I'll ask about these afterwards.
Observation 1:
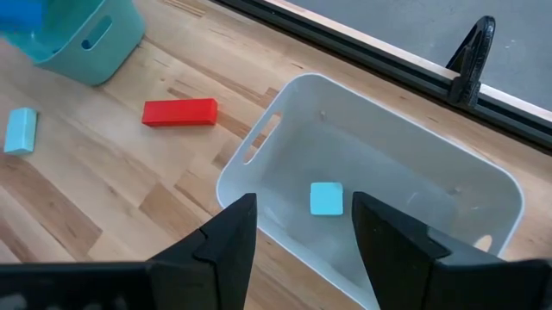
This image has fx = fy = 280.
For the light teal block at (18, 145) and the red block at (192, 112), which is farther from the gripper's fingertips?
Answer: The light teal block
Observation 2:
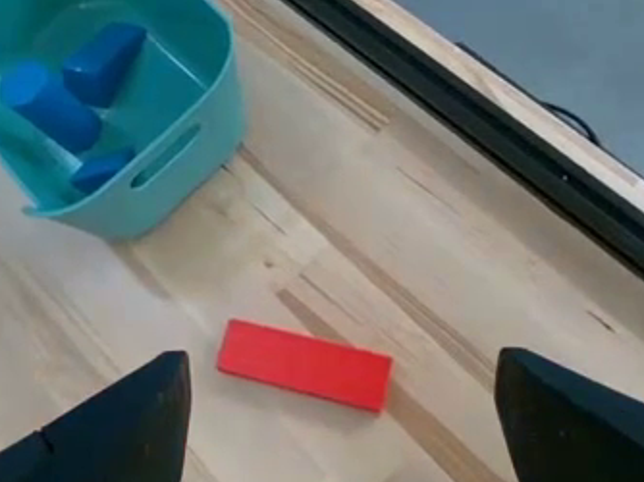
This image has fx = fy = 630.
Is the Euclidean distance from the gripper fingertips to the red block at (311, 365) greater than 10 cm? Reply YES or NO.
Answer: YES
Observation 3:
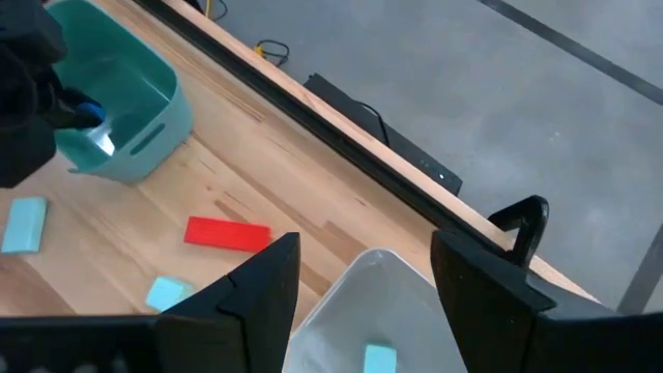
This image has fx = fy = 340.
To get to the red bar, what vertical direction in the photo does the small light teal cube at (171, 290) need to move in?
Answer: Up
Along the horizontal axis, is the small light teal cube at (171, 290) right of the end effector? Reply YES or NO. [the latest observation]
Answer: NO
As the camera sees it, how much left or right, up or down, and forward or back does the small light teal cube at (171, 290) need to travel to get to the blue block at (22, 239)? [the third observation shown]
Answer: Left: 18.0 cm, up: 4.6 cm, forward: 3.0 cm
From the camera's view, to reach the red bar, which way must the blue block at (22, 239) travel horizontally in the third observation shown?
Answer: Right
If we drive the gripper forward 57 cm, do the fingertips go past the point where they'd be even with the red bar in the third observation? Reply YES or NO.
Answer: YES
